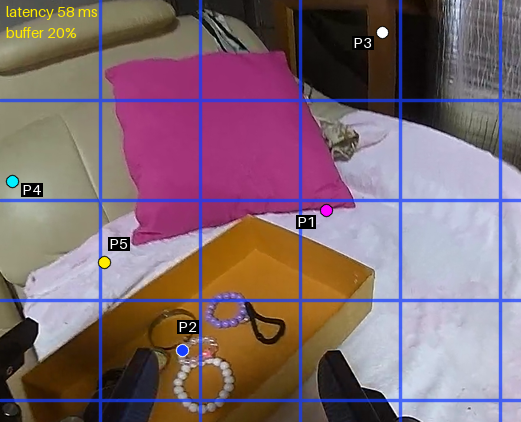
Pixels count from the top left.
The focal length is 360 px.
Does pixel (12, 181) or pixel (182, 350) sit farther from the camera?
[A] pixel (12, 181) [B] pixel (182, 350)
[A] pixel (12, 181)
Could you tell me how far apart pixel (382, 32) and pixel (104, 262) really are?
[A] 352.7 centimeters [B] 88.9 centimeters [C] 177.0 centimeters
[B] 88.9 centimeters
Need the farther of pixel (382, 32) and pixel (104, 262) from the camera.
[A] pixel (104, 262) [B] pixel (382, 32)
[B] pixel (382, 32)
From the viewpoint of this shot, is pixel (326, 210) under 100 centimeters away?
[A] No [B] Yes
[B] Yes
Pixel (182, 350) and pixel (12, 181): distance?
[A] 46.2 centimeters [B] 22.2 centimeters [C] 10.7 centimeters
[A] 46.2 centimeters
